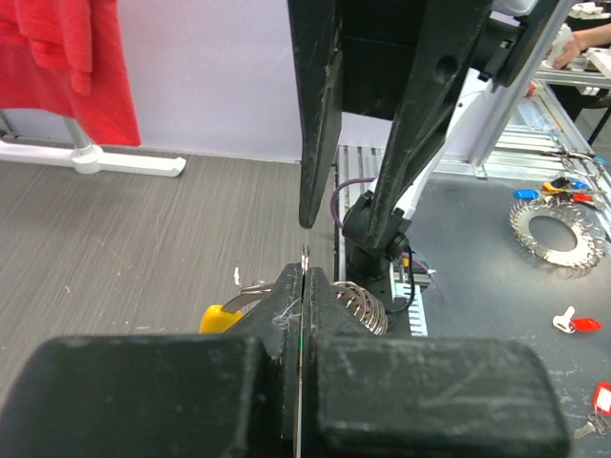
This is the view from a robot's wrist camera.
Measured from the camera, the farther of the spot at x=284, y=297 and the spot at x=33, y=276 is the spot at x=33, y=276.
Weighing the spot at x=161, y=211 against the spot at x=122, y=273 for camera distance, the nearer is the spot at x=122, y=273.
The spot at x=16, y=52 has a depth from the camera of 50.7 centimeters.
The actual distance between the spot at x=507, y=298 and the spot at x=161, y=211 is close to 59.2 centimeters.
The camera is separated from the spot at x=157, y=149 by 78.2 centimeters.
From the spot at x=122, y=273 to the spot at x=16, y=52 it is 33.6 centimeters.
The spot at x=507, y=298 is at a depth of 58.7 centimeters.
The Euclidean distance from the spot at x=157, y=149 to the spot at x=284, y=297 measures 76.5 centimeters.
